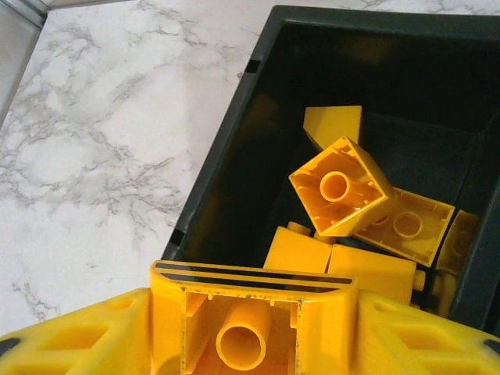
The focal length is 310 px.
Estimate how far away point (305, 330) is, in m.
0.071
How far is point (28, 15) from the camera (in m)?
0.444
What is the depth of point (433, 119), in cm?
17.2
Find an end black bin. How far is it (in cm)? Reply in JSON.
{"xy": [420, 72], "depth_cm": 14.1}
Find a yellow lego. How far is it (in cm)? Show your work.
Pixel: (344, 191)
Endpoints: (320, 152), (365, 227)
Size in pixels = √((365 − 320)² + (227 − 152)²) = 87 px
True size ≈ 4.2 cm
Distance = focal length × true size ÷ size in pixels = 310 × 4.2 ÷ 87 = 15.0 cm
